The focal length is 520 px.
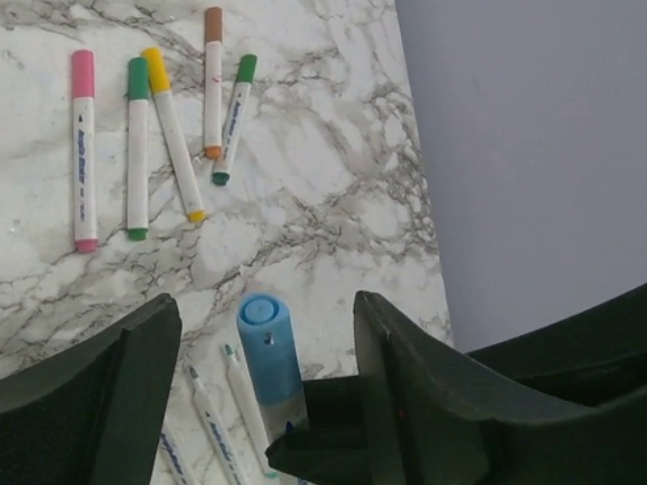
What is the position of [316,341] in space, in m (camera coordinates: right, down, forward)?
(-0.007, 0.089, 0.467)

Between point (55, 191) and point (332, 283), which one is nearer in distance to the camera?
point (55, 191)

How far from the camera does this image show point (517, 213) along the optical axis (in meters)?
0.68

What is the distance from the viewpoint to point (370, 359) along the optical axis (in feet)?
0.40

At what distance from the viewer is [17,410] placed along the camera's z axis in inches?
2.54

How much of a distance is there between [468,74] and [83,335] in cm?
59.6

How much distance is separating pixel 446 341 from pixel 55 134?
0.55 meters

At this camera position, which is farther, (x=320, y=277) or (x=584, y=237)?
(x=584, y=237)

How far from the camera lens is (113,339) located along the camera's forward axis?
0.10 metres

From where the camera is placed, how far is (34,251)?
272 millimetres

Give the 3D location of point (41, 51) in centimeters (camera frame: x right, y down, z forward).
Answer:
(-16.5, -11.1, 28.8)

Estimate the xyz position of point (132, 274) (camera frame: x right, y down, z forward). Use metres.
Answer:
(-0.122, 0.020, 0.321)

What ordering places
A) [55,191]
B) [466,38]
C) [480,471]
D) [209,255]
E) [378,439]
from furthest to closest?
[466,38] → [209,255] → [55,191] → [378,439] → [480,471]

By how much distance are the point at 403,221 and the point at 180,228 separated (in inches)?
13.49

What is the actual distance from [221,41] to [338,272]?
0.24 meters

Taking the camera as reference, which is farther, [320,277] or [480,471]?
[320,277]

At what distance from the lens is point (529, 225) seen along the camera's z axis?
2.217 feet

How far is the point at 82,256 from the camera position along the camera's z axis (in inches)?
11.61

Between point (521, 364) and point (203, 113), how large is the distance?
1.019 feet

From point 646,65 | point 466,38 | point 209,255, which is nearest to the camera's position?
point 209,255

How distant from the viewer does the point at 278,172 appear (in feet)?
1.49

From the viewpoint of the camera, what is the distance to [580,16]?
61.8cm

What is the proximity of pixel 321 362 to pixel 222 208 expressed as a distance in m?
0.17
